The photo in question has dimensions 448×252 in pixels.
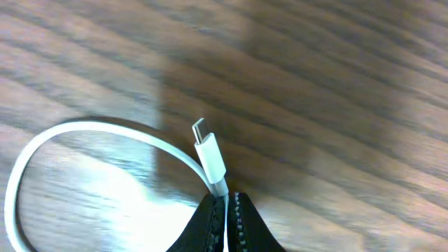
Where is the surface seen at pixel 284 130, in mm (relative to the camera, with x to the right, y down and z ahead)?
(23, 2, 90)

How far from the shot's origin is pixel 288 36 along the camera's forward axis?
0.08 metres

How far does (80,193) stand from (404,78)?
137 millimetres

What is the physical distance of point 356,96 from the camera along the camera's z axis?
0.09m

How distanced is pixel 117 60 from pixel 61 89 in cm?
2.4

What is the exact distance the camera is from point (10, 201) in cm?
9.3

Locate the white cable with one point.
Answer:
[105, 128]

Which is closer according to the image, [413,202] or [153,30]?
[153,30]

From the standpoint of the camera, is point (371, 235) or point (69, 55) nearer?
point (69, 55)

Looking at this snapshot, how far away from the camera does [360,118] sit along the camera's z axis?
0.09 metres

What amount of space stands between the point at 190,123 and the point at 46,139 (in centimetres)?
5.7

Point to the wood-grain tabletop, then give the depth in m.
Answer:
(336, 105), 0.088 m

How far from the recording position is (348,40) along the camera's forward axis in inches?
3.25

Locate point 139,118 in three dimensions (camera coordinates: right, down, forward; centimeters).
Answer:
(-3.3, -0.3, 8.7)

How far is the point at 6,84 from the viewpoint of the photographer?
0.08m

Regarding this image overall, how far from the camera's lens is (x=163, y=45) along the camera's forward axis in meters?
0.08

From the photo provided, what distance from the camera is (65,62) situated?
0.08 metres

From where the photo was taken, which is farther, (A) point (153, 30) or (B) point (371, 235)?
(B) point (371, 235)

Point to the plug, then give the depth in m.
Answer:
(209, 151), 0.087 m

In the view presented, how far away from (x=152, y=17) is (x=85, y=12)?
23 millimetres
